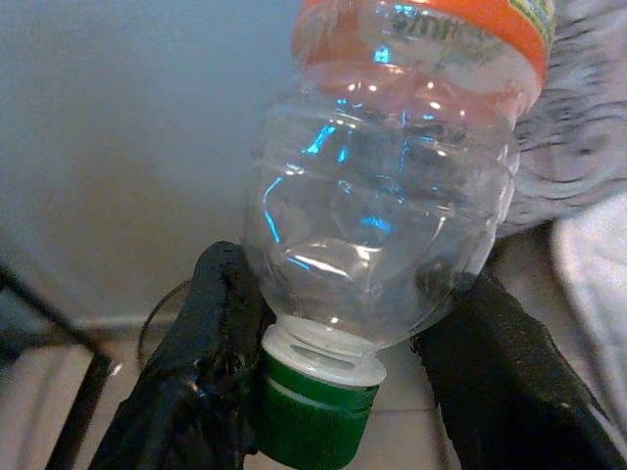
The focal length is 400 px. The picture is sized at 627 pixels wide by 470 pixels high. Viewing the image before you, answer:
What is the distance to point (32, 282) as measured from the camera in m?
0.848

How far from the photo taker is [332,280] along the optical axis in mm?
72

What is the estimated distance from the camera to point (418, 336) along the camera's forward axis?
85 mm

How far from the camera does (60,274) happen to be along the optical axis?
83.1 centimetres

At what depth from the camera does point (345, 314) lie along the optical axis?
72 mm

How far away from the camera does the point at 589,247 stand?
0.270 m

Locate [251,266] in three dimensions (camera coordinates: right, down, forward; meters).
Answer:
(-0.012, 0.007, 0.078)

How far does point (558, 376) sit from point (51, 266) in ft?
3.144

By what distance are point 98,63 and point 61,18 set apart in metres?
0.058

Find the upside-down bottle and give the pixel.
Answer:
[392, 195]

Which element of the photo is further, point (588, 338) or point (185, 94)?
point (185, 94)

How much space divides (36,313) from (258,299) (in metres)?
1.048

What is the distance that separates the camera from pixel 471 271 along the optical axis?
75 mm

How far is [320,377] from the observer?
68 mm

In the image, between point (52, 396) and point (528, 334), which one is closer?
point (528, 334)

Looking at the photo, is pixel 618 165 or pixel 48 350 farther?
pixel 48 350

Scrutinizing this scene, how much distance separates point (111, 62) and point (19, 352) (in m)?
0.845

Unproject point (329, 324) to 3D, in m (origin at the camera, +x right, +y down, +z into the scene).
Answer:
(0.003, 0.017, 0.073)
